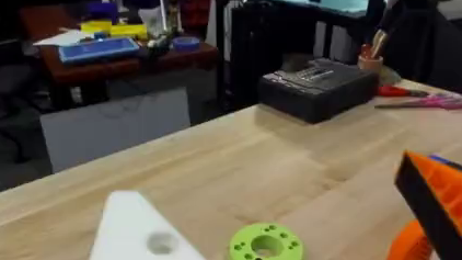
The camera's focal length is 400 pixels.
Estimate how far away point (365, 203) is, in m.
0.575
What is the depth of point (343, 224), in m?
0.537
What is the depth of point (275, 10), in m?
2.492
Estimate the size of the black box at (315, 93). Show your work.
Actual size: about 26.4 cm
Endpoints: (262, 103), (378, 82)
Apparent size = sqrt((378 - 262)^2 + (103 - 82)^2) = 118 px
